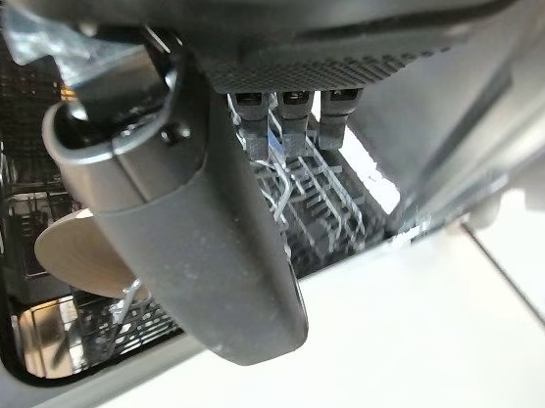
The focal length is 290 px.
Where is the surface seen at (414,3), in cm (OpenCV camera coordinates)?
(2.3, -3.2, 4.8)

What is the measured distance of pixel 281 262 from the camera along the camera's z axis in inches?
3.16

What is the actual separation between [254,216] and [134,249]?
0.03m

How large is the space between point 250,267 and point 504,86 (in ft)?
0.80

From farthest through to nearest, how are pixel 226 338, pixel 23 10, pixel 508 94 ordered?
pixel 508 94 → pixel 226 338 → pixel 23 10

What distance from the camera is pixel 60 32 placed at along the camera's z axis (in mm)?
47

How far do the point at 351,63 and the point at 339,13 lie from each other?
18 millimetres

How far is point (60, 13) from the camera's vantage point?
4.4cm

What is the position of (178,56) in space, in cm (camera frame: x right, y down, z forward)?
(-1.6, -2.5, 5.2)

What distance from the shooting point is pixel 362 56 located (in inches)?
2.47

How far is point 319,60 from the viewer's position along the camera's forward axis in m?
0.06

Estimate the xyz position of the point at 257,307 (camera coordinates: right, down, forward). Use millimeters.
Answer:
(-4, 27, 77)

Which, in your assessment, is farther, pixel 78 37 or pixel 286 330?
pixel 286 330

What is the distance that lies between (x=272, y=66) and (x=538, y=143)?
0.856 feet

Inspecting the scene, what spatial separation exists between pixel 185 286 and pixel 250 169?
30 millimetres

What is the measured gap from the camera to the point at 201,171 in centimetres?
5.5

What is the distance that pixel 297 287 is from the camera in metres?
0.10

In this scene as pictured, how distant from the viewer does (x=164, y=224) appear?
0.06 metres

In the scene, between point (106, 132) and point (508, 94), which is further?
point (508, 94)

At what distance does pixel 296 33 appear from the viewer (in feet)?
0.18

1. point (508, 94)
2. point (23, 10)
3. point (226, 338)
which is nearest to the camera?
point (23, 10)

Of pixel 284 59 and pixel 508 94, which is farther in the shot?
pixel 508 94

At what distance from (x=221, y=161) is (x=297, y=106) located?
0.330 feet
